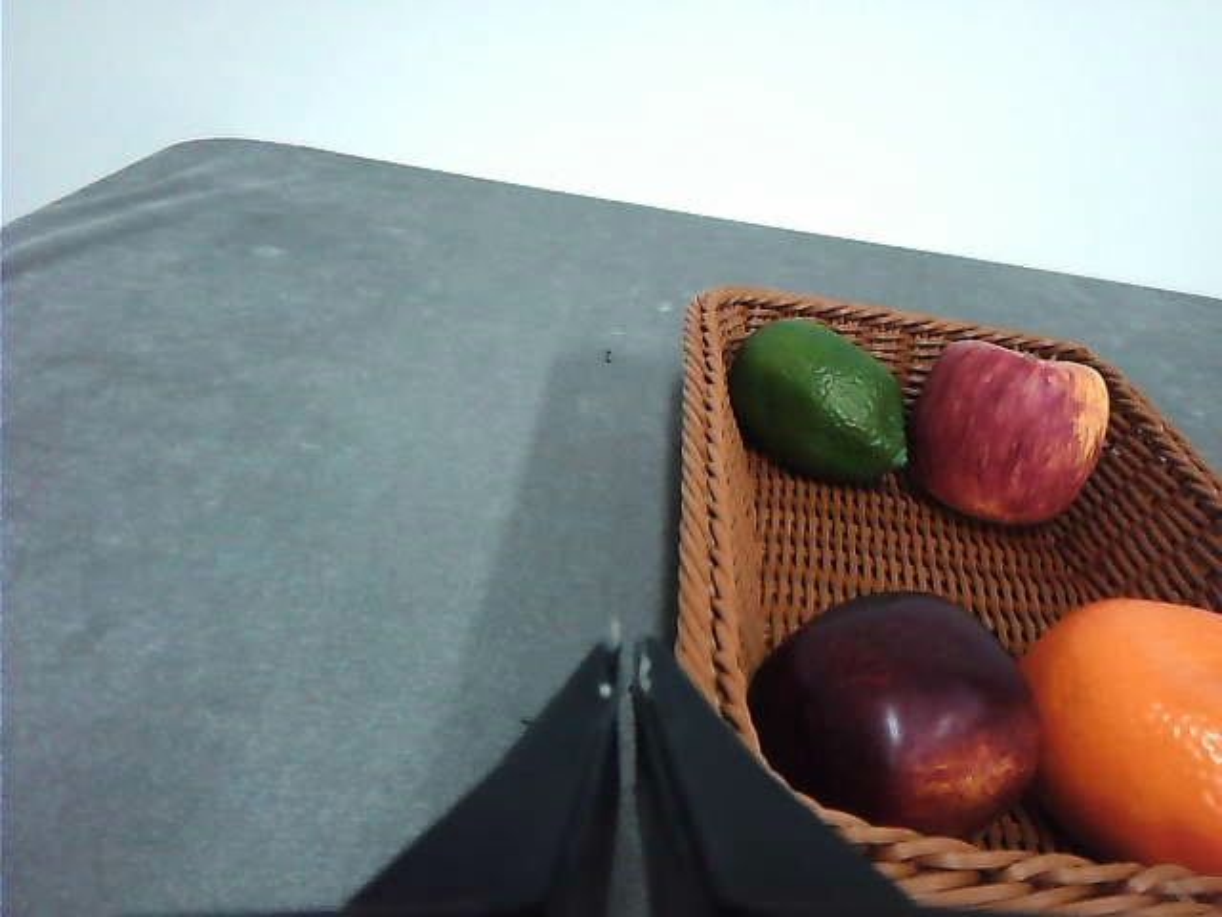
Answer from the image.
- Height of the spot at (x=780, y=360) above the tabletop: 59 mm
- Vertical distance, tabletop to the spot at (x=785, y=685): 51 mm
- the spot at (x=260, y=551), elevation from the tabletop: 0 mm
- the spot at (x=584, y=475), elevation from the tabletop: 0 mm
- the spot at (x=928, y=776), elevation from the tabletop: 57 mm
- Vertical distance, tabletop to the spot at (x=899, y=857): 65 mm
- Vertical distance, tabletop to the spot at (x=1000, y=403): 71 mm
